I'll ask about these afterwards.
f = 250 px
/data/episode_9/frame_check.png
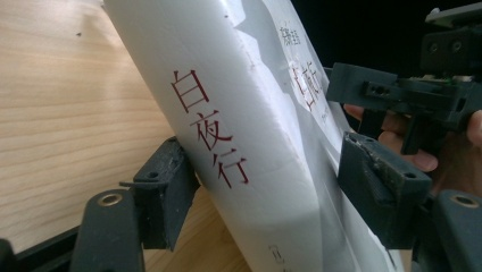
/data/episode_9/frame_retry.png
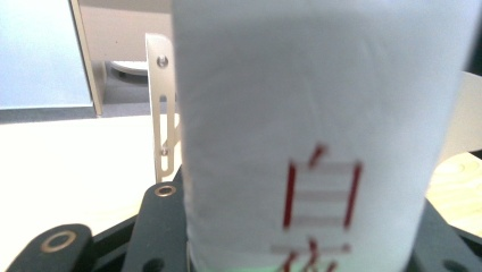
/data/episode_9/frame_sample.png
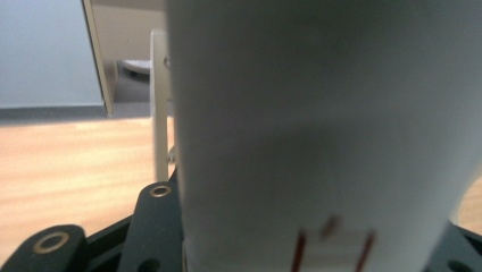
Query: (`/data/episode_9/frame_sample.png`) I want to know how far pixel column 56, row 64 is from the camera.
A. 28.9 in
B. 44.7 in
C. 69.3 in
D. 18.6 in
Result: B
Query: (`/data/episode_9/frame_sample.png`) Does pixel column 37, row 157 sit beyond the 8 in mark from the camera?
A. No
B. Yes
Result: B
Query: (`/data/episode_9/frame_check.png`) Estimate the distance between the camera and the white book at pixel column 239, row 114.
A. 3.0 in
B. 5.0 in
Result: A
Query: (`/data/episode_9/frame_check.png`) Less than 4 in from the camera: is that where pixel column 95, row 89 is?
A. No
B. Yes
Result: A
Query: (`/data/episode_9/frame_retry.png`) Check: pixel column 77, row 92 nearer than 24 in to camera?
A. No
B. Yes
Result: A
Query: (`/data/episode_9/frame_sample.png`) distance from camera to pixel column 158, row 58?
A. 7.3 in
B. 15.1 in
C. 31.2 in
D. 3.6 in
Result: A
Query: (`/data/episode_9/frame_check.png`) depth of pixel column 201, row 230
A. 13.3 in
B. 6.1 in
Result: B
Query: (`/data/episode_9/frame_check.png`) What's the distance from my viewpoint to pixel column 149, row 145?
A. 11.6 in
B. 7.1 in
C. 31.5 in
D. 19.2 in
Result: B
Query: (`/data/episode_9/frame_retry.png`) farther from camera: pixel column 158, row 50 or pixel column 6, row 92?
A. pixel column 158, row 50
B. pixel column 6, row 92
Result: B
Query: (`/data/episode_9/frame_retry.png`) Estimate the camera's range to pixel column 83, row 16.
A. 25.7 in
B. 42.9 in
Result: B
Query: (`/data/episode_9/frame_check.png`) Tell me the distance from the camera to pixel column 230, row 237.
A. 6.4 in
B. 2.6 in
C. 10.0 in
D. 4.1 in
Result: A
